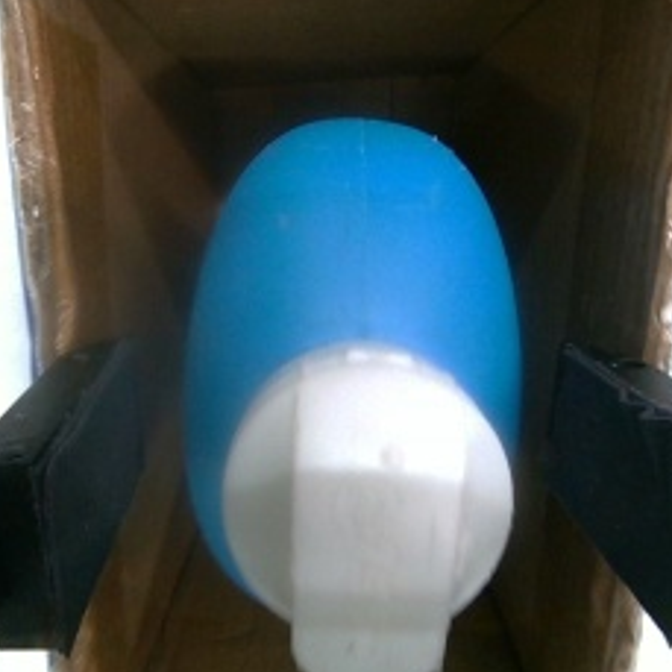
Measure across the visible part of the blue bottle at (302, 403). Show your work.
Actual size ~ 4.4 cm
Endpoints: (186, 403), (517, 403)
Size in pixels = 517 - 186 = 331 px
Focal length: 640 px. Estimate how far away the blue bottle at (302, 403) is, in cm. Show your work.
Depth = focal length * actual size / size in pixels = 640 * 4.4 / 331 = 8.5 cm
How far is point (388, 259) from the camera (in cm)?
9.0
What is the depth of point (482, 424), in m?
0.060
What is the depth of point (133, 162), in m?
0.138
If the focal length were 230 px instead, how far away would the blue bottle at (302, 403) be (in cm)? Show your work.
Depth = focal length * actual size / size in pixels = 230 * 4.4 / 331 = 3.1 cm
